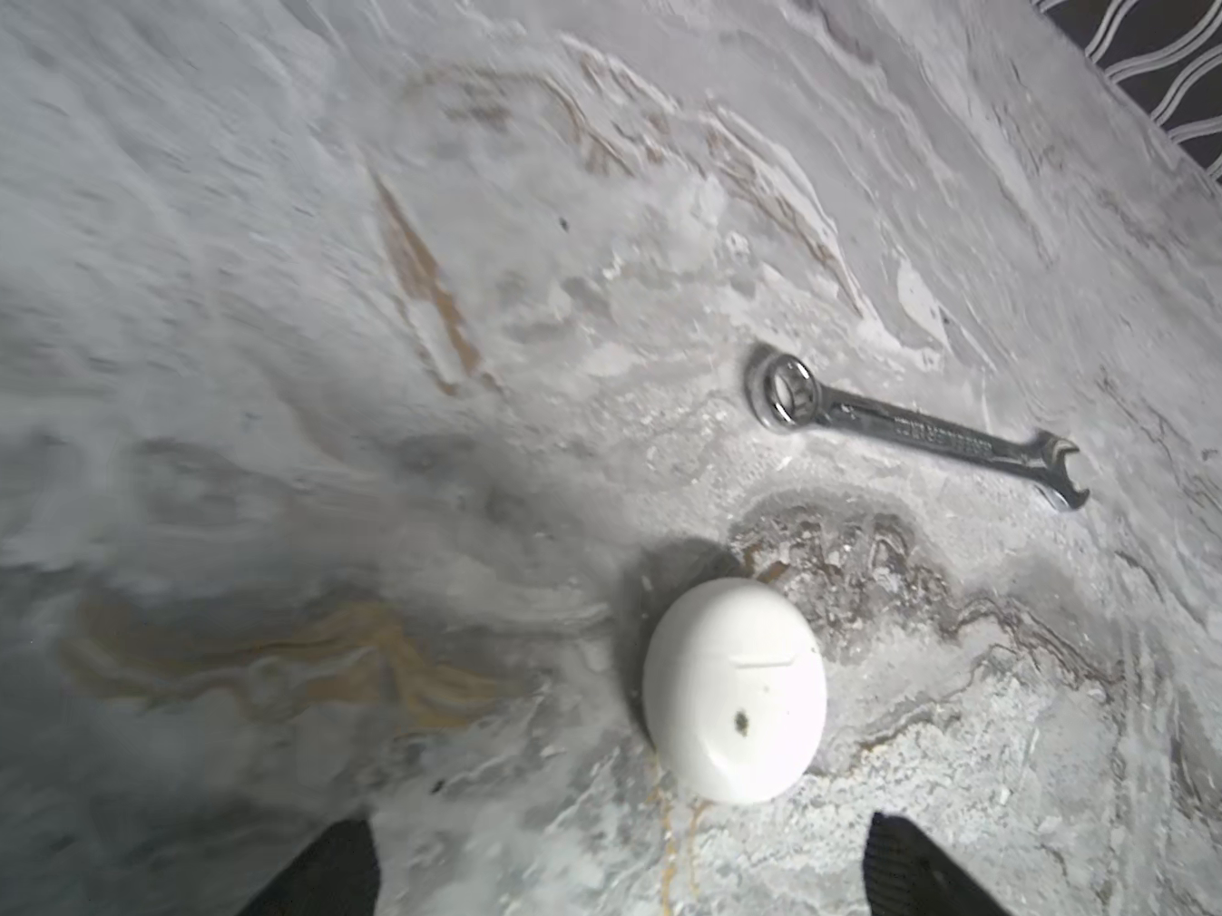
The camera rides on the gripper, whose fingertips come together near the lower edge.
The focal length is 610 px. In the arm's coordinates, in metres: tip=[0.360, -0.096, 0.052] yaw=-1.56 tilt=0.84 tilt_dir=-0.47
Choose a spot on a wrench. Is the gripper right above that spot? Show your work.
Wrench: at (795, 402)
Where the gripper would land: (527, 809)
Offset right in the picture ≈ 0.082 m
Offset up in the picture ≈ 0.103 m
Picture right, in the arm's axes = (cos(yaw), sin(yaw)) = (cos(-1.56), sin(-1.56)) = (0.011, -1.000)
Picture up, in the arm's axes = (-sin(yaw), cos(yaw)) = (1.000, 0.011)
Move = offset right * picture right + offset up * picture up = 0.082 * (0.011, -1.000) + 0.103 * (1.000, 0.011) = (0.104, -0.081) m
Target = tip + move = (0.360, -0.096) + (0.104, -0.081) = (0.464, -0.177) m
Length of the move = sqrt(0.104^2 + (-0.081)^2) = 0.132 m
Lined up (within 0.02 m)? 0.132 >= 0.02, so no
